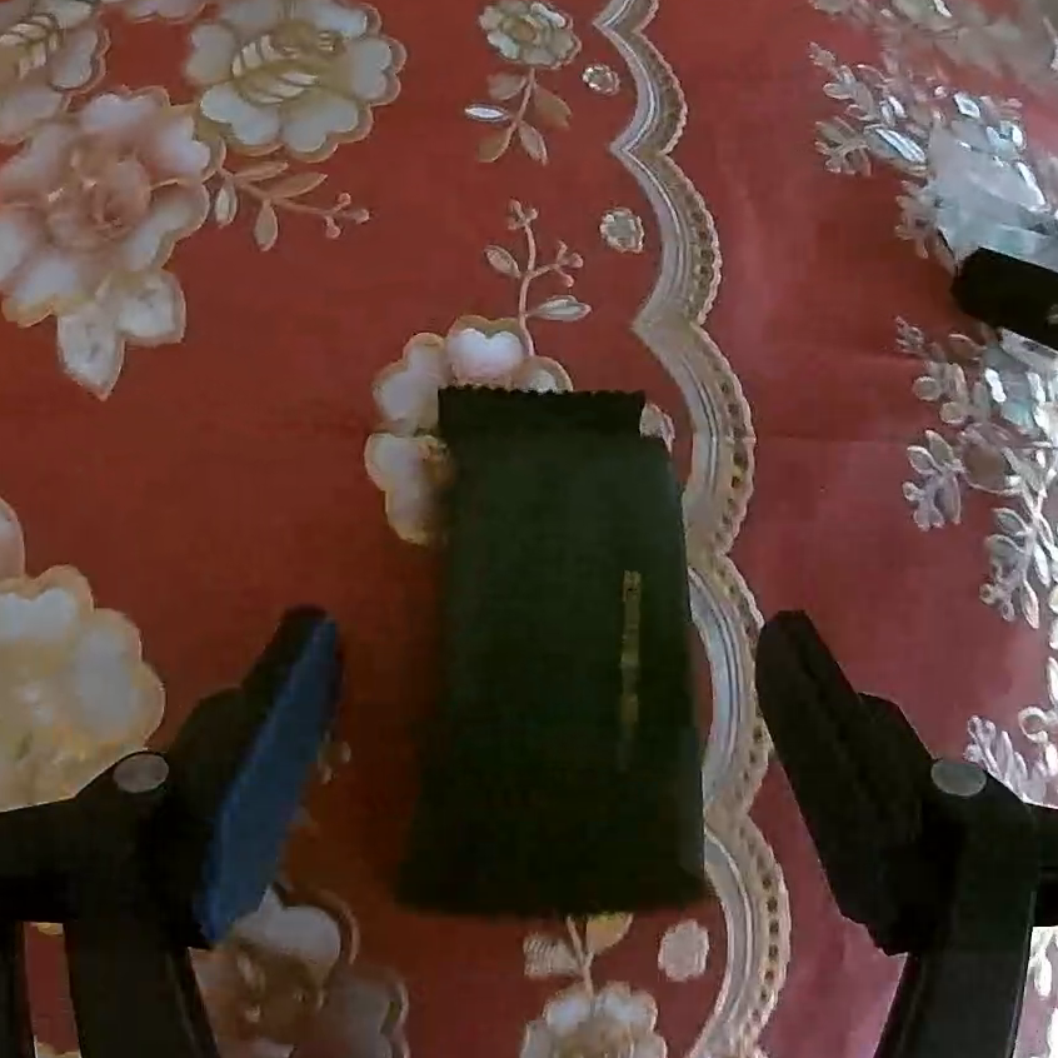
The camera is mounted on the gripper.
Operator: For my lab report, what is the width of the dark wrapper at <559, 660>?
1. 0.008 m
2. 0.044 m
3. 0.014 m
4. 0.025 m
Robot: 2
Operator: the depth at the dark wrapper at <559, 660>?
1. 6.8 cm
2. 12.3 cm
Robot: 2
